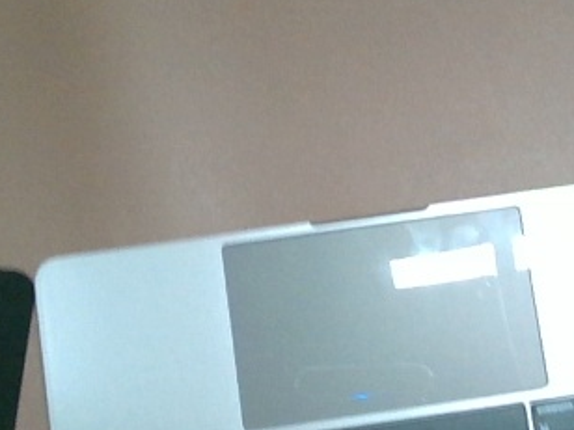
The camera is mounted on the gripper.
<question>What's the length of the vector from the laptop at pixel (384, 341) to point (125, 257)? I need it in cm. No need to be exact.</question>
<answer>12 cm</answer>
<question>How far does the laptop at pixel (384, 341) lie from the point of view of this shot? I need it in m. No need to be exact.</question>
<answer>0.31 m</answer>
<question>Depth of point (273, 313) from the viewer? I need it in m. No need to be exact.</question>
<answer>0.32 m</answer>
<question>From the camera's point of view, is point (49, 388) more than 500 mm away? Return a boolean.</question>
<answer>false</answer>
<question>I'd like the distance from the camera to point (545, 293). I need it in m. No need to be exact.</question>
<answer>0.31 m</answer>
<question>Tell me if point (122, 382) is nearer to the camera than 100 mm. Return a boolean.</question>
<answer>false</answer>
